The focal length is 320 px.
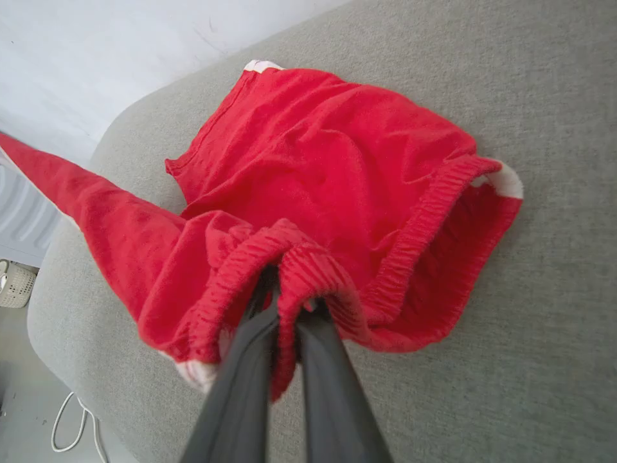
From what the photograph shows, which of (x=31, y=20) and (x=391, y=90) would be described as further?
(x=31, y=20)

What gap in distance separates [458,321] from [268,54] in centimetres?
34.1

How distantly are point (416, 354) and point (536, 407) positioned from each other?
50mm

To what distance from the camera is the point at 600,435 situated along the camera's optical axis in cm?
11.8

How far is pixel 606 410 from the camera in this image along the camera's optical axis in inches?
4.68

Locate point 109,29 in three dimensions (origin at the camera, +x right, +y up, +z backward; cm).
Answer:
(-40.0, 40.9, -60.1)

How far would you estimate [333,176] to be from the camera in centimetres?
20.6

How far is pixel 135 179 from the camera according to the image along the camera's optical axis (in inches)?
15.32

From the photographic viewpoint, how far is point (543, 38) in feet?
0.615

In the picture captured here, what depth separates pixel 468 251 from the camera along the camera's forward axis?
151mm

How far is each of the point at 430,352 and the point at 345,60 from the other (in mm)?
238

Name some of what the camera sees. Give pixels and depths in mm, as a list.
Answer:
- gathered waistband (431, 213): 134 mm

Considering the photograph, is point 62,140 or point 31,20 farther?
point 62,140

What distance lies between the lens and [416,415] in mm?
150

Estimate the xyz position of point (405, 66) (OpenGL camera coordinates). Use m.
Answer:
(0.070, 0.119, -0.232)

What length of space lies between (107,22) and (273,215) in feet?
2.155

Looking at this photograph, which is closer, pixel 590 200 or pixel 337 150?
pixel 590 200

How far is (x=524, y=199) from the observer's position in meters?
0.157
